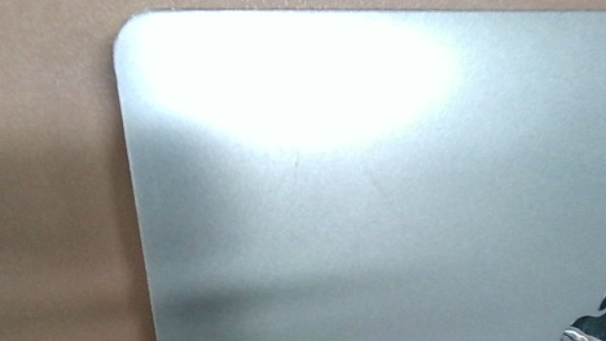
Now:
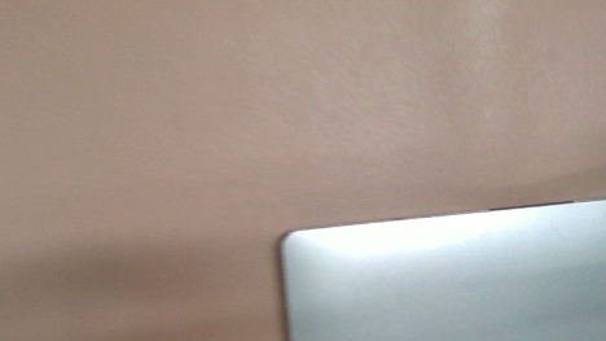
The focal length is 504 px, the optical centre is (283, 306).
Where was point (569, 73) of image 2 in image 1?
out of view
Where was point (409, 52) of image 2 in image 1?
out of view
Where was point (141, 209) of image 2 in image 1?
out of view
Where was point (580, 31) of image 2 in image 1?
out of view
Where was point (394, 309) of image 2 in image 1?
[374, 219]
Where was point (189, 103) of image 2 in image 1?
out of view
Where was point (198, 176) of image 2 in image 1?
out of view
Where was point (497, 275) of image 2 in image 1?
[565, 156]
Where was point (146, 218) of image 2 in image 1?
out of view
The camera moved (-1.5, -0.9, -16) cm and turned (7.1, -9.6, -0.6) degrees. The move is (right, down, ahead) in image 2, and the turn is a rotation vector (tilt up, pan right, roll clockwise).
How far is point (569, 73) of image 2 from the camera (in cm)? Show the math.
In image 1: out of view, so can't triangulate
Depth by eye ~ 28.6 cm
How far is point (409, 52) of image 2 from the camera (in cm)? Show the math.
In image 1: out of view, so can't triangulate
Depth by eye ~ 27.5 cm
